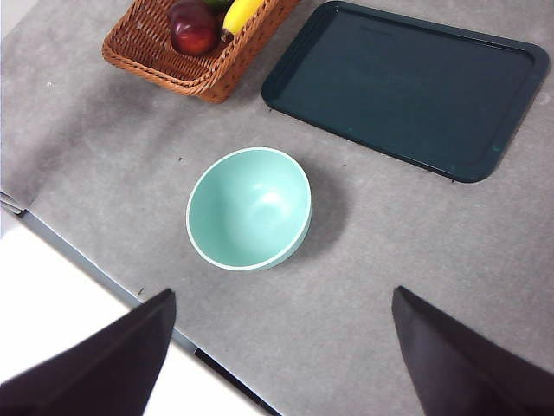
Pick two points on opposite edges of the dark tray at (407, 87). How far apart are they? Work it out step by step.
Actual size ≈ 26.9 cm
Opposite edges: (296, 36), (520, 122)
Size in the image = sqrt((520 - 296)^2 + (122 - 36)^2) = 240 px
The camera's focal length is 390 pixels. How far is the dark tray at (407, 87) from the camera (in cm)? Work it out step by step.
Depth = focal length * actual size / size in the image = 390 * 26.9 / 240 = 43.7 cm
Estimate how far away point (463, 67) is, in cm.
40.0
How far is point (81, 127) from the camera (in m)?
0.536
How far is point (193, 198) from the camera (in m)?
0.353
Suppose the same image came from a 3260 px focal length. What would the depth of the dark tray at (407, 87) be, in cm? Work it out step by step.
Depth = focal length * actual size / size in the image = 3260 * 26.9 / 240 = 365.4 cm
